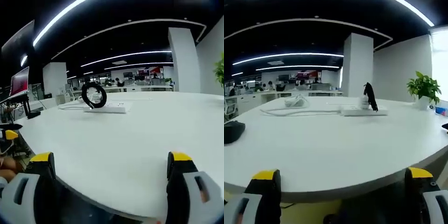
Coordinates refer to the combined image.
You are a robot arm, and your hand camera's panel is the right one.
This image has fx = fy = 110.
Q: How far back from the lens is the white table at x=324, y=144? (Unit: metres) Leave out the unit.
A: 0.192
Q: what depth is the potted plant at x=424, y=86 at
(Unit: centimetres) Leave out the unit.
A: 76.4
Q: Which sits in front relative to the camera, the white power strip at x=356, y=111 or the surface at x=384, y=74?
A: white power strip at x=356, y=111
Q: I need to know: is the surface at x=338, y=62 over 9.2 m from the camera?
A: no
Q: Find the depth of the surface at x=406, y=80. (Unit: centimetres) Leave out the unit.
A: 249.5
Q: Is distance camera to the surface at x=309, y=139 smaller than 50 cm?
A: yes
